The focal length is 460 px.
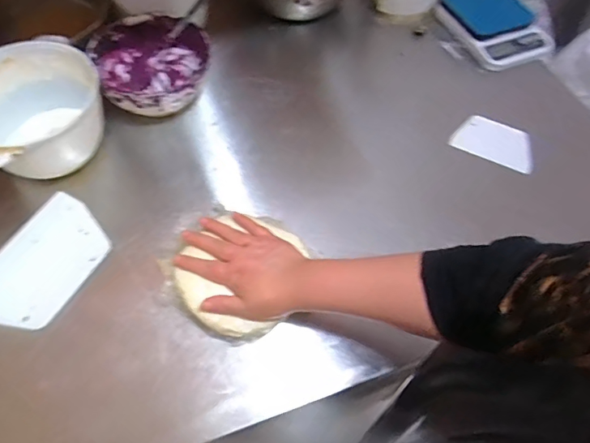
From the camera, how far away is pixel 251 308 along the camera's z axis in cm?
51.4

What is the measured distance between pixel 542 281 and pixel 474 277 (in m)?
0.071

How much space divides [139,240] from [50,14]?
467mm

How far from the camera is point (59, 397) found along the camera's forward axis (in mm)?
514

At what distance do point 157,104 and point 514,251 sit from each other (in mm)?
494

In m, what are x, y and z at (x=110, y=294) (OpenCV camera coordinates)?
(-0.238, 0.094, 0.580)

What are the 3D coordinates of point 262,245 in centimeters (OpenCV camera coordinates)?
(-3.9, 2.8, 53.7)

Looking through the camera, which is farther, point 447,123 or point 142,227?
point 447,123

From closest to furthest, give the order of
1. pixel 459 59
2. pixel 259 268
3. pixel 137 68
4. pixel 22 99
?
1. pixel 259 268
2. pixel 22 99
3. pixel 137 68
4. pixel 459 59

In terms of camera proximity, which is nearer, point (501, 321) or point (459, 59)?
point (501, 321)

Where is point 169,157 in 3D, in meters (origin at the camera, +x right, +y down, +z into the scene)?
(-0.195, -0.099, 0.702)

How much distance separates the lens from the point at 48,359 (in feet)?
1.733

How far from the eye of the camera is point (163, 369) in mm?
535

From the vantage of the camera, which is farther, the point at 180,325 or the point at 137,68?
the point at 137,68

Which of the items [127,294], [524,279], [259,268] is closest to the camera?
[524,279]

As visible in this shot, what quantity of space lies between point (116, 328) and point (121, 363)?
4.5 cm

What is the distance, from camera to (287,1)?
0.809 metres

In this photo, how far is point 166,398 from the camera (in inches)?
20.39

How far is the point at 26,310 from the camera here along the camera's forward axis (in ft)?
1.809

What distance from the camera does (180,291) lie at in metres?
0.542

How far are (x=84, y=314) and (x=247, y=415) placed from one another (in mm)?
238

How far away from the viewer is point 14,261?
58.8cm

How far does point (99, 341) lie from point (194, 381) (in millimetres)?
131
